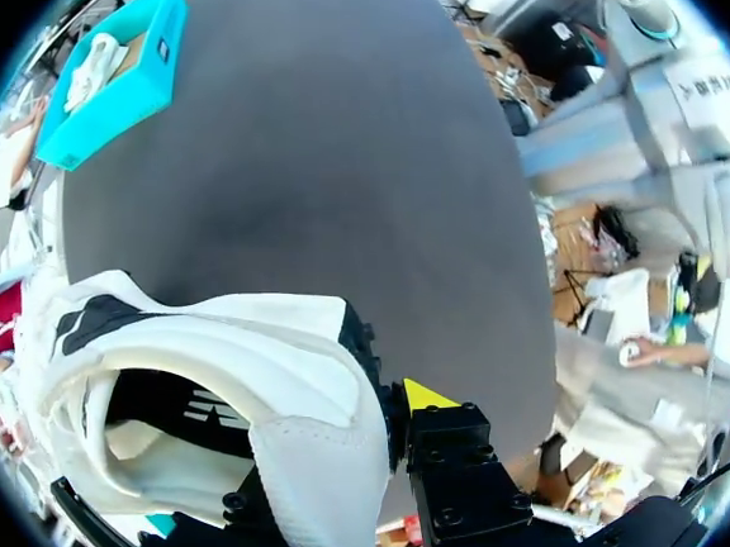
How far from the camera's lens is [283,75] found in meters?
0.36

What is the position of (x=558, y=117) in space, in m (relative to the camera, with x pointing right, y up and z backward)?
(0.606, 0.507, -0.578)

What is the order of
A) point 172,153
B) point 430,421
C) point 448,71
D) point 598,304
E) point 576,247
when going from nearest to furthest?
point 430,421 < point 172,153 < point 448,71 < point 598,304 < point 576,247

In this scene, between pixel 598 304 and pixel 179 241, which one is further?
pixel 598 304

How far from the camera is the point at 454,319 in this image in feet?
1.43

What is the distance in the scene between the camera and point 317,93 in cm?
37.5

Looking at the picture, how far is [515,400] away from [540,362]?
0.341 feet

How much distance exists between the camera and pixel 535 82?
53.34 inches

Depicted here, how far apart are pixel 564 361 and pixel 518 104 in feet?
3.75

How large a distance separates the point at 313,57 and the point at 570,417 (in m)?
1.20

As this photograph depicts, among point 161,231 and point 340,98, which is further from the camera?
point 340,98

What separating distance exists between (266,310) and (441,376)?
0.41m

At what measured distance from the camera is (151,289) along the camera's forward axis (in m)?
0.33

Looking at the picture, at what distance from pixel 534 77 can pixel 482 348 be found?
2.20 m

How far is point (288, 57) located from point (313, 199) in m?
0.30

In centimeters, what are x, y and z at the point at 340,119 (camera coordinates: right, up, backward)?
(-4.3, 25.1, -38.5)

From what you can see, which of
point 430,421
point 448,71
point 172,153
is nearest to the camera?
point 430,421

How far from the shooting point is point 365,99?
15.41 inches

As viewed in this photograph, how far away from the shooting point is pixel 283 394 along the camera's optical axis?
0.06 m

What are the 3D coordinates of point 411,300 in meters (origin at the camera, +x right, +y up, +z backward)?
(0.073, -0.043, -0.419)

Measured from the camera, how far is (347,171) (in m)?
0.39

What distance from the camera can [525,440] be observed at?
49.8cm

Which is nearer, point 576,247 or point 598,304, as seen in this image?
point 598,304
